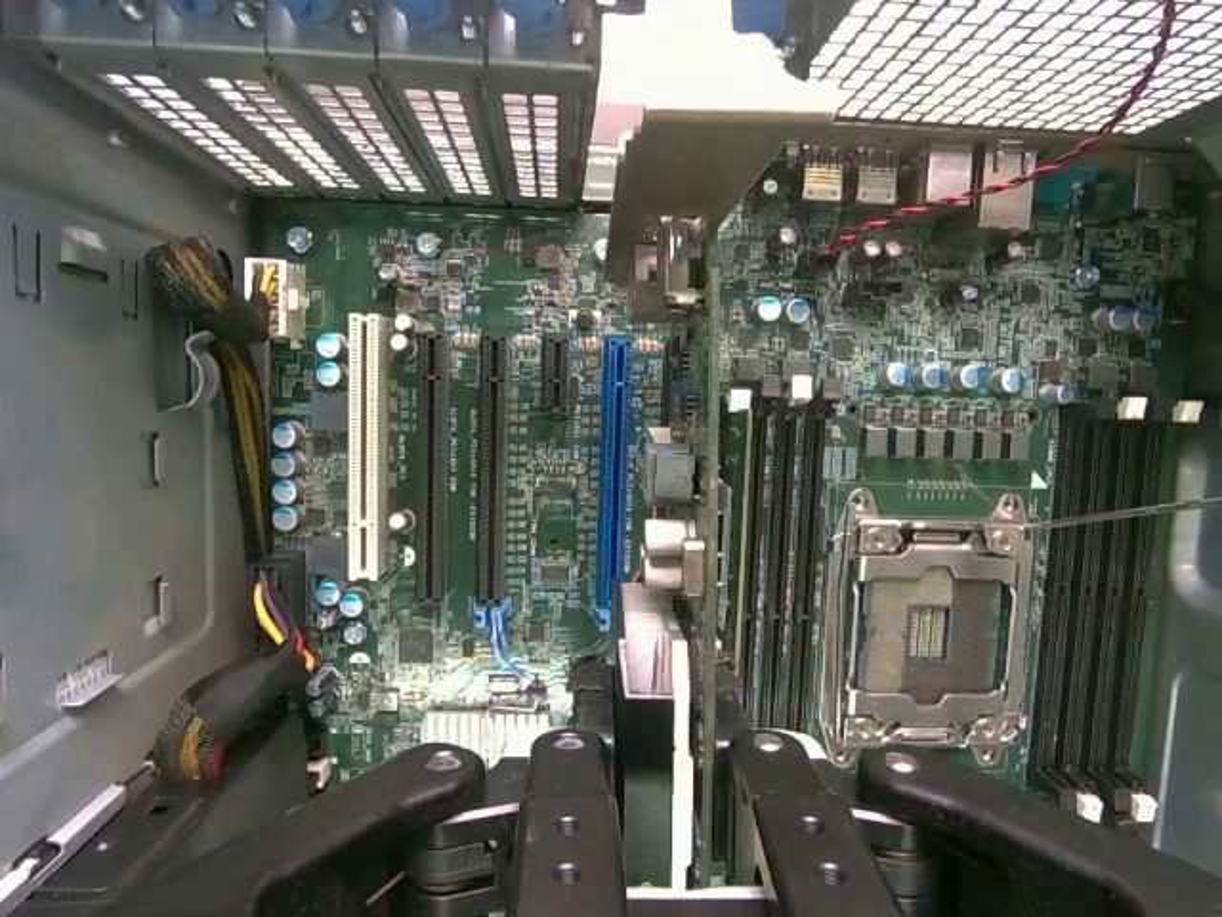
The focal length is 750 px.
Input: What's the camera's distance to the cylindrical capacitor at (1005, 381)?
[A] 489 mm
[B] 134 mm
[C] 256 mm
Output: C
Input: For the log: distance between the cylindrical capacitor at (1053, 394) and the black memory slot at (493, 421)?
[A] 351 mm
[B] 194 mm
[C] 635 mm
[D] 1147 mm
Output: B
